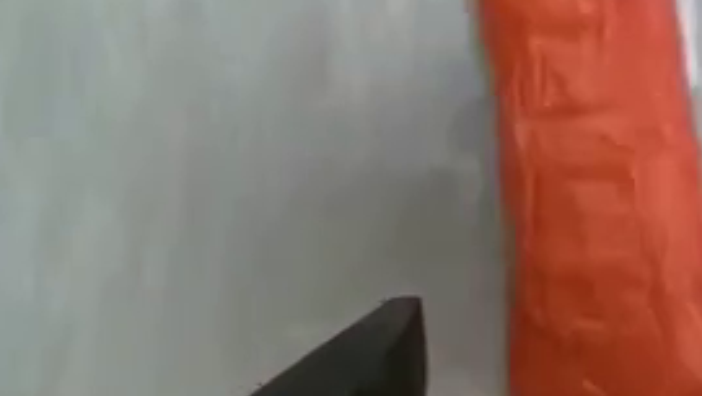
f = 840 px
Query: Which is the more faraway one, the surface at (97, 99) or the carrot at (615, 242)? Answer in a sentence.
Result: Between the surface at (97, 99) and the carrot at (615, 242), the more distant from the lens is the surface at (97, 99).
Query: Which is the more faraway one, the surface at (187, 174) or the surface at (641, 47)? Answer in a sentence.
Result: Between the surface at (187, 174) and the surface at (641, 47), the more distant from the lens is the surface at (187, 174).
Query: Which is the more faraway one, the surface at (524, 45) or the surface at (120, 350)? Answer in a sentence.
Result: Between the surface at (524, 45) and the surface at (120, 350), the more distant from the lens is the surface at (120, 350).
